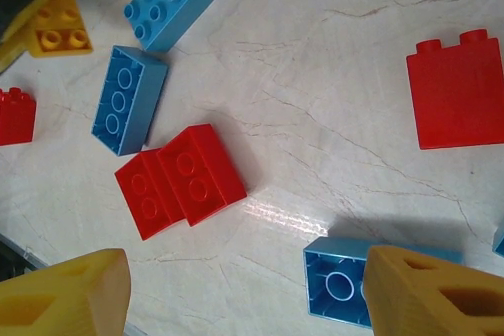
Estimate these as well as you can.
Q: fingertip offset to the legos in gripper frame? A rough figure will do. 81 mm right, then 18 mm up, then 69 mm forward
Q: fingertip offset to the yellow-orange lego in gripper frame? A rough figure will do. 106 mm left, then 19 mm up, then 159 mm forward
